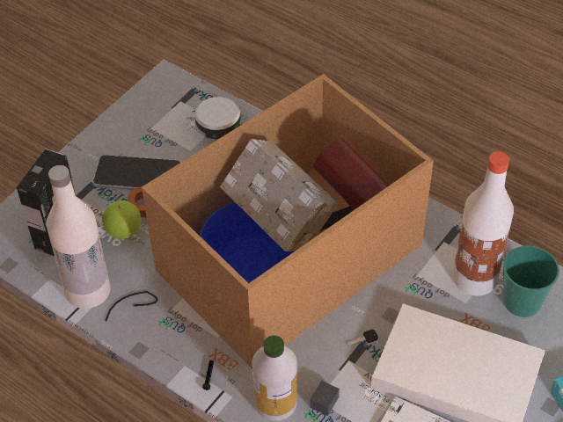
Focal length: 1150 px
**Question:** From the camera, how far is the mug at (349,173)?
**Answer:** 1.81 m

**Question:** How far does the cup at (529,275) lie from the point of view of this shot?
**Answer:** 1.90 m

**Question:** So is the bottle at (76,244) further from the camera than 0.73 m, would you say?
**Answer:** yes

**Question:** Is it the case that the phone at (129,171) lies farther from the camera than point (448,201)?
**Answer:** no

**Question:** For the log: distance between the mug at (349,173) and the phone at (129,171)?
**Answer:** 0.47 m

